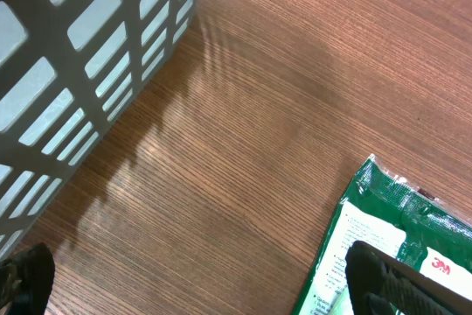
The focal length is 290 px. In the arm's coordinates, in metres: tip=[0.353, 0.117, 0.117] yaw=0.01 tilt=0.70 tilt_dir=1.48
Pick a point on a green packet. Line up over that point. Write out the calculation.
Green packet: pixel (388, 214)
Spot straight below the gripper: (187, 241)
Offset right in the picture: about 0.164 m
Offset up in the picture: about 0.021 m
Picture right, in the arm's axes = (cos(yaw), sin(yaw)) = (cos(0.01), sin(0.01)) = (1.000, 0.010)
Picture up, in the arm's axes = (-sin(yaw), cos(yaw)) = (-0.010, 1.000)
Move = offset right * picture right + offset up * picture up = 0.164 * (1.000, 0.010) + 0.021 * (-0.010, 1.000) = (0.164, 0.023) m
Goal = tip + move = (0.353, 0.117) + (0.164, 0.023) = (0.517, 0.140) m
Length of the move = sqrt(0.164^2 + 0.023^2) = 0.166 m
Lined up before the move (within 0.02 m)? 0.166 >= 0.02, so no
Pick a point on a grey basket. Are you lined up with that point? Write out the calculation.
Grey basket: pixel (85, 74)
Spot straight below the gripper: (187, 241)
Offset right in the picture: about -0.048 m
Offset up in the picture: about 0.073 m
Picture right, in the arm's axes = (cos(yaw), sin(yaw)) = (cos(0.01), sin(0.01)) = (1.000, 0.010)
Picture up, in the arm's axes = (-sin(yaw), cos(yaw)) = (-0.010, 1.000)
Move = offset right * picture right + offset up * picture up = -0.048 * (1.000, 0.010) + 0.073 * (-0.010, 1.000) = (-0.049, 0.073) m
Goal = tip + move = (0.353, 0.117) + (-0.049, 0.073) = (0.304, 0.190) m
Length of the move = sqrt((-0.049)^2 + 0.073^2) = 0.088 m
Lined up (within 0.02 m)? 0.088 >= 0.02, so no
